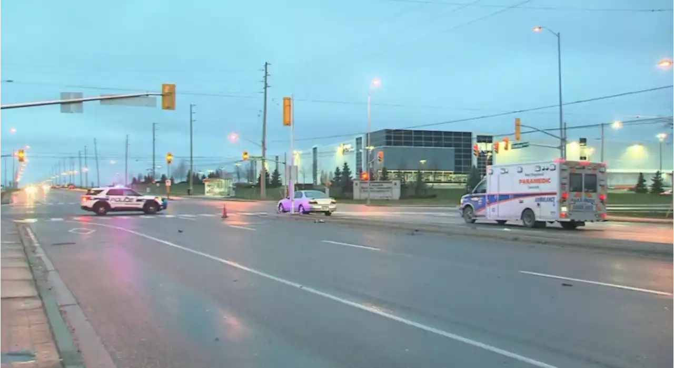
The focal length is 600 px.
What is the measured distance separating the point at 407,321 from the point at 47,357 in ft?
13.3

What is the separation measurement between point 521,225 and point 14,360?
23.2m

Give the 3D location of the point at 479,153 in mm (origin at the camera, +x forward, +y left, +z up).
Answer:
(56344, -13479, 2915)

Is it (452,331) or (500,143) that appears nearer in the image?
(452,331)

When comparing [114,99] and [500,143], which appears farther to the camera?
[500,143]

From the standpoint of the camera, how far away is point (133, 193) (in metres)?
35.6

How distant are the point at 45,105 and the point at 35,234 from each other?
5192 mm

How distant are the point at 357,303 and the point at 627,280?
204 inches

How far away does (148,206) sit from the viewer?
3566 cm

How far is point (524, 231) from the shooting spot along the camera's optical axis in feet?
70.1

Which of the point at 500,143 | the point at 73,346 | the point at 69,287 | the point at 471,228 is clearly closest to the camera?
the point at 73,346

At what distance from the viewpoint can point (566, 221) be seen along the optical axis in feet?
76.7

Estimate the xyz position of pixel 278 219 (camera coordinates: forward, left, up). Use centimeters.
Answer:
(3012, 297, -177)

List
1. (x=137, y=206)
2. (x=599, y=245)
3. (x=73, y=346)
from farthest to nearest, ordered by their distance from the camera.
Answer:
(x=137, y=206), (x=599, y=245), (x=73, y=346)

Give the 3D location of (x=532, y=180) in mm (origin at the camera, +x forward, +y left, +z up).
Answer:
(24250, -7968, 139)

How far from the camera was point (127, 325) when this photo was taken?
7.46 metres

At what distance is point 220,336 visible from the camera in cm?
686

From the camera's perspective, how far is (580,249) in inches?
611

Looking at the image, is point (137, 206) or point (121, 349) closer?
point (121, 349)

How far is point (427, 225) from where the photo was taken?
22.3m

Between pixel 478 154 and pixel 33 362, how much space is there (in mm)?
53912

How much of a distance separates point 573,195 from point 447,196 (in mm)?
56035

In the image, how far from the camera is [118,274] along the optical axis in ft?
37.8
